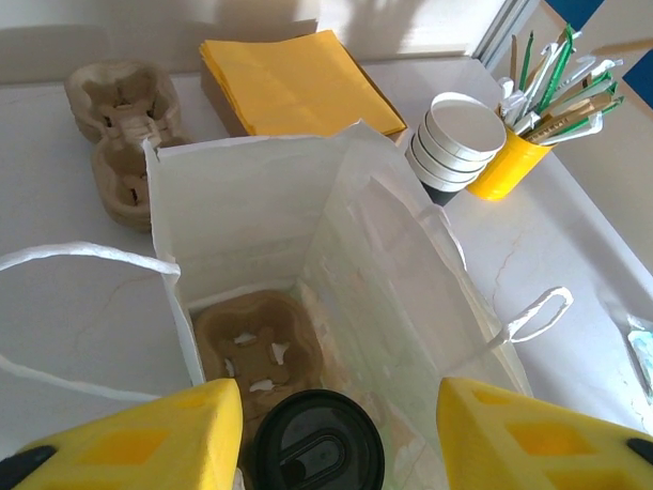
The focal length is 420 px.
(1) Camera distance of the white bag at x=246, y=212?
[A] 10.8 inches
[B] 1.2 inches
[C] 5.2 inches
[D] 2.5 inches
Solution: A
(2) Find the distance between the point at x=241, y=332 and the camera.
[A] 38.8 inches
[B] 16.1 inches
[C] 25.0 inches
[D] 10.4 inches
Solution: B
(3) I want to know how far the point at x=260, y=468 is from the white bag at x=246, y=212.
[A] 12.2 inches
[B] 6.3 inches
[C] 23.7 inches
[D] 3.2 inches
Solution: B
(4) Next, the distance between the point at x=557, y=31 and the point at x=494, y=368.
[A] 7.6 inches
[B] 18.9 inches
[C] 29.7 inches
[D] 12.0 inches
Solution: C
